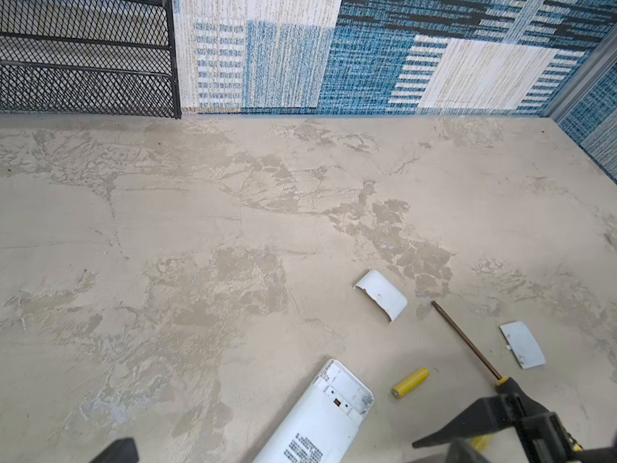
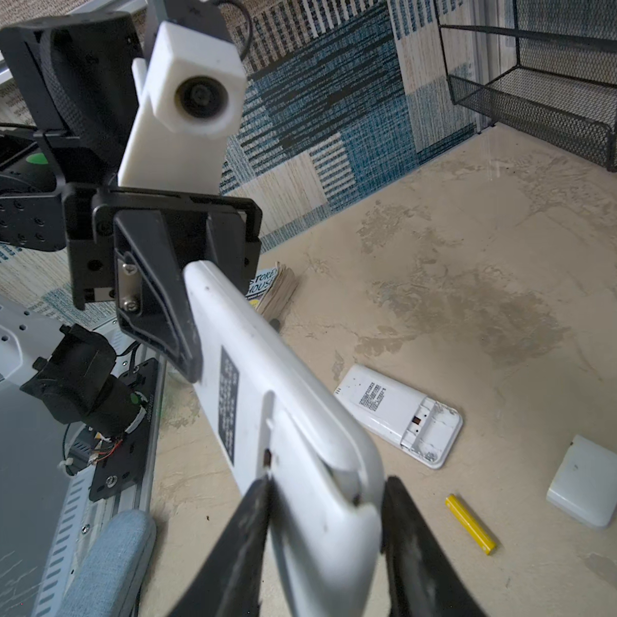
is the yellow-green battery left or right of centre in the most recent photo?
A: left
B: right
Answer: B
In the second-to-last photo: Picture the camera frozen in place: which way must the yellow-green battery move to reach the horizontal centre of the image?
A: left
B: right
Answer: A
